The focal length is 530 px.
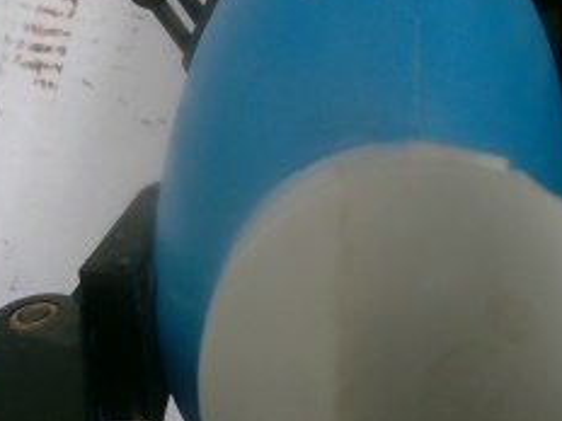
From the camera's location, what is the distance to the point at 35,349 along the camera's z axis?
73 mm

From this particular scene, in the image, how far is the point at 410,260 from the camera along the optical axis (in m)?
0.056

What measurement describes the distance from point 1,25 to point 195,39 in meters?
0.256

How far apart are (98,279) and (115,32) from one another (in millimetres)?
284

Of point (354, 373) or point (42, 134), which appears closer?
point (354, 373)

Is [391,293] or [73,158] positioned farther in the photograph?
[73,158]

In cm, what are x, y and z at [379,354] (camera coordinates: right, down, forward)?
(1.0, 1.5, 5.6)

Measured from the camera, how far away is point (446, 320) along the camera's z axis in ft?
0.182

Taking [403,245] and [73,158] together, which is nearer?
[403,245]

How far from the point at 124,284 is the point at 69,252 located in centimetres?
29.4

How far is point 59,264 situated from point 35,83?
120mm

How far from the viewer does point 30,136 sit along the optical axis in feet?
1.109

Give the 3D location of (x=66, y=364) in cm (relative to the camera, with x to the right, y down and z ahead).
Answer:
(-2.8, 2.0, 7.1)

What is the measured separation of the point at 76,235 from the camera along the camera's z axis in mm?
350

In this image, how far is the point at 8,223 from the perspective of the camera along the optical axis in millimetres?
348

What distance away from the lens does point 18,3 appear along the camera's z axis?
12.72 inches

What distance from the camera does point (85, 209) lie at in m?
0.347
